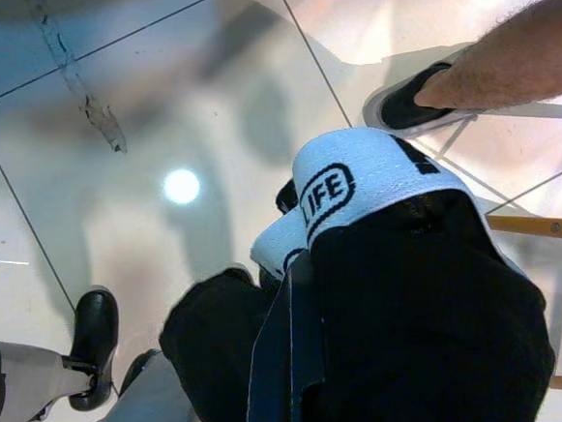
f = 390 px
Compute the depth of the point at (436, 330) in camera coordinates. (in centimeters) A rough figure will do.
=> about 8 cm
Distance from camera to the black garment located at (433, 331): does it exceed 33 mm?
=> yes
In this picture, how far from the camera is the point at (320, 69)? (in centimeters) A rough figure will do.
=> about 70 cm
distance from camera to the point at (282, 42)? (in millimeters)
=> about 697 mm
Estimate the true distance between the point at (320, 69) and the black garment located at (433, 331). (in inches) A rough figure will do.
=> about 27 in
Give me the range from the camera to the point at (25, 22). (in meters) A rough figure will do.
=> about 0.68 m
